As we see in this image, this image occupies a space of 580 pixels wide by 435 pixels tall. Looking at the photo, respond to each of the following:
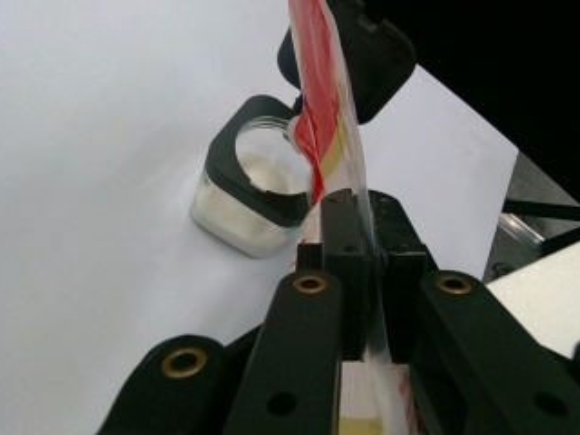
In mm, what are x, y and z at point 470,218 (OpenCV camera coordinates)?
(189, 1, 399)

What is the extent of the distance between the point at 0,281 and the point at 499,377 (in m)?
0.273

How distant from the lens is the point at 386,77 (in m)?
0.218

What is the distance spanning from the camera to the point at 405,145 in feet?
1.329

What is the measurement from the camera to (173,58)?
1.133 feet

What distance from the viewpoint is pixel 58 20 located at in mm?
321

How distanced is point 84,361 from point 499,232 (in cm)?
145.8

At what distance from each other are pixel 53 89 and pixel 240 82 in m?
0.145

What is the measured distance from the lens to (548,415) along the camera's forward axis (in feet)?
0.146

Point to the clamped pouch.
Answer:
[327,109]

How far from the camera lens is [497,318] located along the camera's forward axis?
0.062 meters

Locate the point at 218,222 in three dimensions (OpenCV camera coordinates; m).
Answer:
(-0.048, 0.003, 0.273)

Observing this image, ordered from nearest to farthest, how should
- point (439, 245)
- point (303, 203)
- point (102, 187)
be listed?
point (303, 203) → point (102, 187) → point (439, 245)

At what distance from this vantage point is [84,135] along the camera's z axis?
0.292 m

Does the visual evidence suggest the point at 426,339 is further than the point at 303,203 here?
No

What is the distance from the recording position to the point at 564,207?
1.263 metres

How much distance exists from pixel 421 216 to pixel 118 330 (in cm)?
27.5

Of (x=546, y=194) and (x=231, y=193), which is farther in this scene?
(x=546, y=194)

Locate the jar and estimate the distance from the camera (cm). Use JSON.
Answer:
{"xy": [245, 203], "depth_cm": 23.6}
